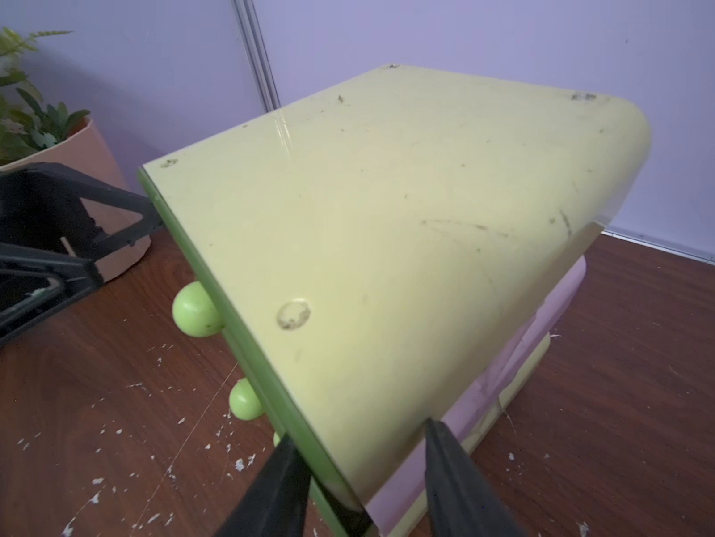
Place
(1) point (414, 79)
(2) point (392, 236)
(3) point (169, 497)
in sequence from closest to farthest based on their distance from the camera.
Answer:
(2) point (392, 236) < (1) point (414, 79) < (3) point (169, 497)

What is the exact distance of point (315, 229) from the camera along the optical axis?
108 millimetres

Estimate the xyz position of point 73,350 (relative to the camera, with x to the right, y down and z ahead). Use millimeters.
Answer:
(-383, 102, 401)

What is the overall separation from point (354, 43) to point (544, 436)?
57.5 centimetres

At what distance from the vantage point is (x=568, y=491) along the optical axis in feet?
0.793

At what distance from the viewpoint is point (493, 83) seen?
183 mm

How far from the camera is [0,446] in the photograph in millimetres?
315

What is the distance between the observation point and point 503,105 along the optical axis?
160mm

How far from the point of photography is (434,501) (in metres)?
0.078

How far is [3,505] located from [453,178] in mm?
462

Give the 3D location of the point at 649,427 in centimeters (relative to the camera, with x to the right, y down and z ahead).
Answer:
(26.0, 13.2, 26.8)

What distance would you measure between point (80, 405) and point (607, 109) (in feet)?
1.733

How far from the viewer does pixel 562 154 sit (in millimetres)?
126

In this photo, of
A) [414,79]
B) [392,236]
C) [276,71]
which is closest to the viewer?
[392,236]

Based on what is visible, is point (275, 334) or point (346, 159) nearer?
point (275, 334)

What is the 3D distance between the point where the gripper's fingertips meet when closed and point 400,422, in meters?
0.028

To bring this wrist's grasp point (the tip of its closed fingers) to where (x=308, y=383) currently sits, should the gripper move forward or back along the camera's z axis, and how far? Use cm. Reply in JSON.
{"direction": "back", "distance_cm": 2.2}

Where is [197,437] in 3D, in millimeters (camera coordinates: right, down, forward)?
(-163, 160, 303)

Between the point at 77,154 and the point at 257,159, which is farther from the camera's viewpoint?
the point at 77,154

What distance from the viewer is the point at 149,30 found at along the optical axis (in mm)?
522

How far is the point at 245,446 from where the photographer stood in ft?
0.961

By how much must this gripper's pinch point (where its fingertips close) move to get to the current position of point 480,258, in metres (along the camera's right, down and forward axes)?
(0.039, -0.054, 0.000)

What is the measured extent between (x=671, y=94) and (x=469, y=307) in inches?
16.29

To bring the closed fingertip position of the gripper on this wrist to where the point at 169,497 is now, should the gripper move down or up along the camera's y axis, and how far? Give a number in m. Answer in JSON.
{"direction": "down", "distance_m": 0.141}

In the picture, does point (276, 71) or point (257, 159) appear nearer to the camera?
point (257, 159)

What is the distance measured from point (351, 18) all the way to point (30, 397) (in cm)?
66.0

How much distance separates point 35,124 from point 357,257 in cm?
59.8
